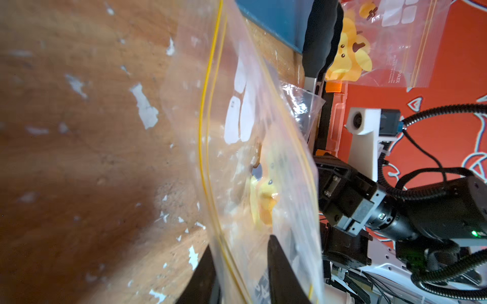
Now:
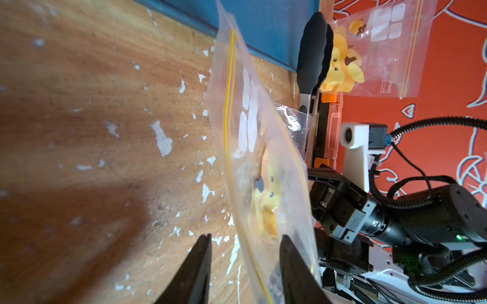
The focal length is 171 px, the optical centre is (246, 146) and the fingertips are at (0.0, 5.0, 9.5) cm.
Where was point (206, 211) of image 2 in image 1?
[198, 196]
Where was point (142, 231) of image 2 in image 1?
[120, 214]
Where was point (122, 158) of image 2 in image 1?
[92, 125]
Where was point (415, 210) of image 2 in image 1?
[426, 203]
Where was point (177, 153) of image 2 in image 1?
[164, 126]
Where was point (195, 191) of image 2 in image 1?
[186, 173]
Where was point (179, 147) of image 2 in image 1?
[167, 120]
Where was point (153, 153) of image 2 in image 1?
[134, 123]
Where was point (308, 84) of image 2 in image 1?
[314, 66]
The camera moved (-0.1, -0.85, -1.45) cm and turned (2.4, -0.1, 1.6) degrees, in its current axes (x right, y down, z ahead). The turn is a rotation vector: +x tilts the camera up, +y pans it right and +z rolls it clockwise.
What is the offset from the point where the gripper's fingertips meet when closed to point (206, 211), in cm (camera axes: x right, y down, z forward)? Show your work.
Match in image 1: (198, 196)
Lens distortion: small
Without the rotation = (198, 196) rotated by (-2.4, 0.1, -1.6) degrees = (199, 205)
Disparity in x = 199 - 206 = -7 px, too small to triangulate
Estimated depth: about 13.5 cm
Right of the camera: about -3.2 cm
Down from the camera: about 4.8 cm
Offset = (right, down, depth) - fingertips = (-3.2, 4.8, 13.5) - (0.0, 5.0, 9.5) = (-3.2, -0.2, 4.0) cm
Between the fingers? no
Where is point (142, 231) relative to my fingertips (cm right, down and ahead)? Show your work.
Match in image 1: (120, 214)
Lens distortion: small
Without the rotation = (120, 214) rotated by (-2.4, 0.1, -1.6) degrees = (120, 226)
Disparity in x = 120 - 142 = -22 px
Pixels from centre = 120 - 246 = -126 px
Depth = (focal length * move right - pixels from centre * move ahead) / disparity = (171 * (-0.1) - (-126) * (-1.45)) / (-22) = (-17.1 - 182.7) / (-22) = -199.8 / (-22) = 9.1 cm
Right of the camera: about -5.6 cm
Down from the camera: about 4.2 cm
Offset = (right, down, depth) - fingertips = (-5.6, 4.2, 9.1) - (0.0, 5.0, 9.5) = (-5.6, -0.8, -0.4) cm
Between the fingers? no
